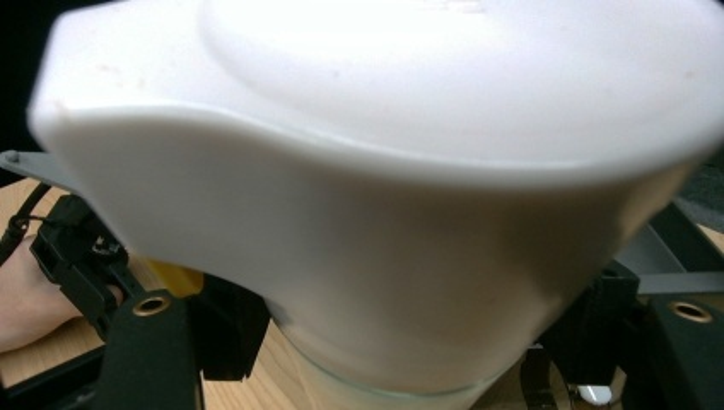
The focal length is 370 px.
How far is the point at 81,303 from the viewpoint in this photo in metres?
0.246

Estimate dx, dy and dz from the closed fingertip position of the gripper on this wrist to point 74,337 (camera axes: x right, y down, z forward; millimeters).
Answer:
(-242, 101, 186)

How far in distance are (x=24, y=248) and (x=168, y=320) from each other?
29.2 cm

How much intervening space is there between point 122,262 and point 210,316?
24.0cm

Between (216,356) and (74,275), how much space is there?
234mm

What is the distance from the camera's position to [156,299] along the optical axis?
0.222ft

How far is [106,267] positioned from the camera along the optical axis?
0.838 ft

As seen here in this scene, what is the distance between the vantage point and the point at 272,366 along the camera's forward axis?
0.853 ft

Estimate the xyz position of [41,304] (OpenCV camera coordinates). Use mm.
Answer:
(-231, 73, 266)

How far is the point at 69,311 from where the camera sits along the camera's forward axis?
275 mm

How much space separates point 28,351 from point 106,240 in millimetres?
129

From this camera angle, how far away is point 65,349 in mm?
294

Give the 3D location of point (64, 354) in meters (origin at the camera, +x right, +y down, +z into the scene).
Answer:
(-0.235, 0.119, 0.292)

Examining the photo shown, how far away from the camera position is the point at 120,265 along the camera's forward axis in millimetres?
260

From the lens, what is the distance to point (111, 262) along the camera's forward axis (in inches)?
10.18

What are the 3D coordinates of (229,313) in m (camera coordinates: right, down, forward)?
(-0.025, 0.021, 0.070)

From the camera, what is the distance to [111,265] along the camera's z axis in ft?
0.841

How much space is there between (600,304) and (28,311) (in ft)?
1.160
